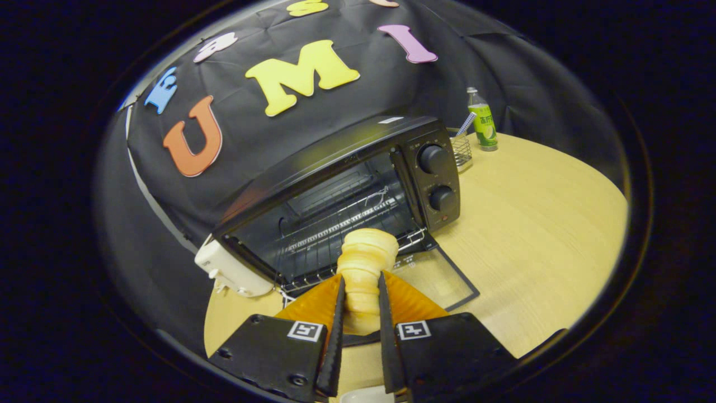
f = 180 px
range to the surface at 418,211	233 millimetres.
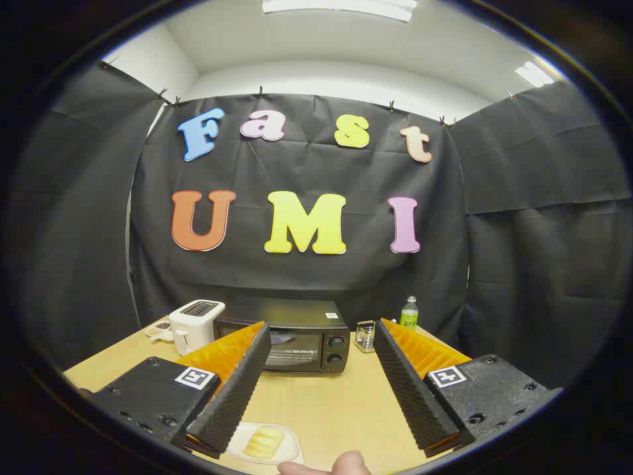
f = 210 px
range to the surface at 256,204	889 millimetres.
